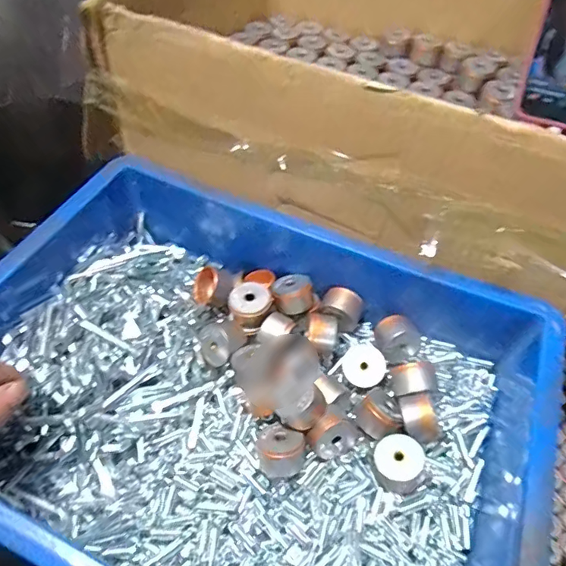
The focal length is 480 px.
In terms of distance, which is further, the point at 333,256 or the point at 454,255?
the point at 333,256

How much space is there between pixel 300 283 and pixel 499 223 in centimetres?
16.7

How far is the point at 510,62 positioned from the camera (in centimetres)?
51.5

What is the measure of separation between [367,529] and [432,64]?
1.575ft

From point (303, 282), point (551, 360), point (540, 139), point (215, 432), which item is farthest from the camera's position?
point (303, 282)

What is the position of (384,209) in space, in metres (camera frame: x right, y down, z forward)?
(0.077, -0.057, 0.364)

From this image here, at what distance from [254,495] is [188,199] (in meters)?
0.259

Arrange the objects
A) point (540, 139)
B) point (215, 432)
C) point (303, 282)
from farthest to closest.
point (303, 282) → point (215, 432) → point (540, 139)

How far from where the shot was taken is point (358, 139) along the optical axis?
1.112ft

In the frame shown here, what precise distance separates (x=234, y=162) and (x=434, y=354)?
0.780ft

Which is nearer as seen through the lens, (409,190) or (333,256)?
(409,190)

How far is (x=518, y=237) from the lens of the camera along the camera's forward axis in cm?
33.2

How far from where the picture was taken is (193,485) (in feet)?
1.154

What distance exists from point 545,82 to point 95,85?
405 millimetres

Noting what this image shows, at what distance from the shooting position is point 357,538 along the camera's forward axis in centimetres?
34.1

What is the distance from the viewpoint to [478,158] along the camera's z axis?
1.034 feet

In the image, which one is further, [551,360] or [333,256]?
[333,256]

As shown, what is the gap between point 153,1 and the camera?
436 millimetres

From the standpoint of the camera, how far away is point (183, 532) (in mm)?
331

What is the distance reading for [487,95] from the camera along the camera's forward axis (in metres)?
0.484

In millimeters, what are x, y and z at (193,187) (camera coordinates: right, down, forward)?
(-81, -86, 429)

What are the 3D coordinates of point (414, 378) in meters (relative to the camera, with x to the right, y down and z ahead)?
(0.103, 0.075, 0.371)

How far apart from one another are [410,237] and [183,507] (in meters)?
0.261
